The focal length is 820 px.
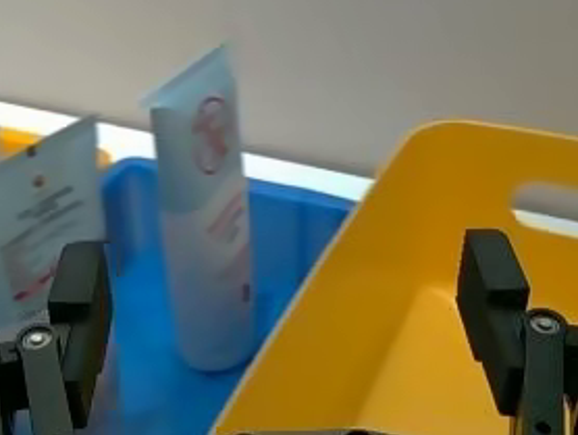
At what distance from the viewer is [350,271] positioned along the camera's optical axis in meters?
0.397

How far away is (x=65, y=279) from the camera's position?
0.548 ft

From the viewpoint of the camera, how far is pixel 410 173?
0.452 metres

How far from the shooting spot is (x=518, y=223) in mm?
455

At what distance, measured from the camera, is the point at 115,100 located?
696mm

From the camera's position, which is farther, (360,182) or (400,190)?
(360,182)

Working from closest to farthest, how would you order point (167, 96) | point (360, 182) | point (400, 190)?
point (167, 96) → point (400, 190) → point (360, 182)

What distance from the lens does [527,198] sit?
1.946 feet

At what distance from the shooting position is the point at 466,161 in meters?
0.451

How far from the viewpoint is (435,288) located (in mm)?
508

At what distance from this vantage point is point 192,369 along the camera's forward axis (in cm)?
46.9

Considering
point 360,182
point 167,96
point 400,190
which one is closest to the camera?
point 167,96

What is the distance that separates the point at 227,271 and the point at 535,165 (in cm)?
16.8

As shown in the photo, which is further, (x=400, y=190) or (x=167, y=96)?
(x=400, y=190)

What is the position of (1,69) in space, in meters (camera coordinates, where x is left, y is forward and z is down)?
(0.262, 0.727, -0.135)

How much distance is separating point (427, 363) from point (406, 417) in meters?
0.042

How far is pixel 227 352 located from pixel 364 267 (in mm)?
92

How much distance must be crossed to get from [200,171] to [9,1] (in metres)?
0.384

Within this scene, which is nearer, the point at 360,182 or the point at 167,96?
the point at 167,96

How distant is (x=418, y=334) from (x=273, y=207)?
113 mm

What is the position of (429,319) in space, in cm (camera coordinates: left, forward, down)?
(-8.3, 49.4, 6.0)

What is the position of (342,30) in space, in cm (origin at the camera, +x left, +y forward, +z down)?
(-3.7, 57.3, -13.2)

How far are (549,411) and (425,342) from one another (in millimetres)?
338
